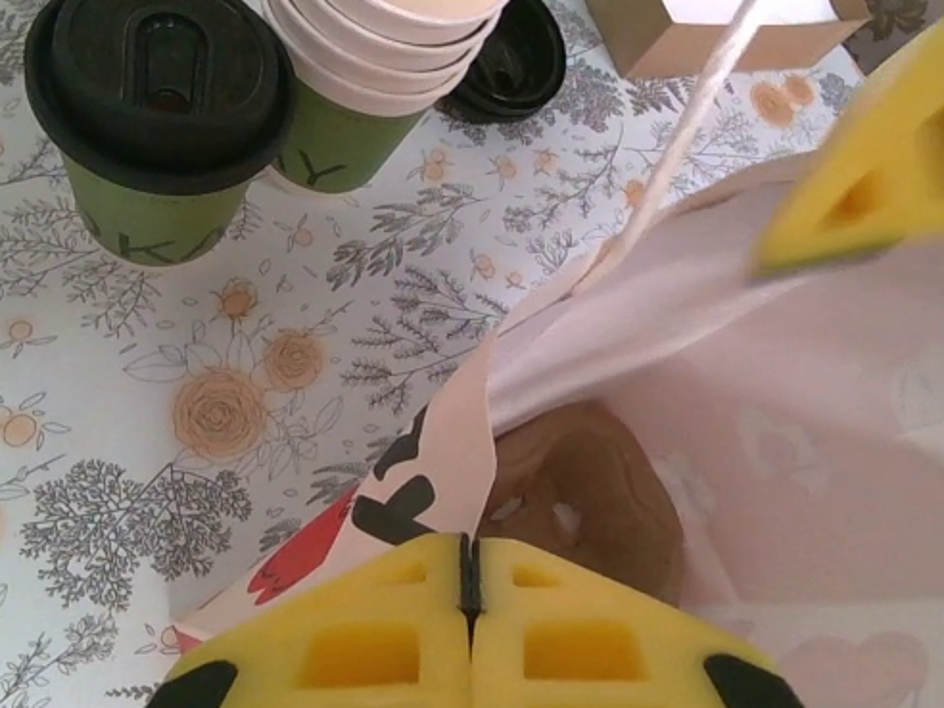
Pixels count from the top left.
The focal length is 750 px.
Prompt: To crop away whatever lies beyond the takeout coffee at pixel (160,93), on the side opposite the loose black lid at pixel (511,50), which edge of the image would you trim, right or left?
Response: Left

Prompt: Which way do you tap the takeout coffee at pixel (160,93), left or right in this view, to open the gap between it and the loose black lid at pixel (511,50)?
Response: Left

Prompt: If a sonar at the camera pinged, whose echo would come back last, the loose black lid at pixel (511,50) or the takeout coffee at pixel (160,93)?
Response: The loose black lid

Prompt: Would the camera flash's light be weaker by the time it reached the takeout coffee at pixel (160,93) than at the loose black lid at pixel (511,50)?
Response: No

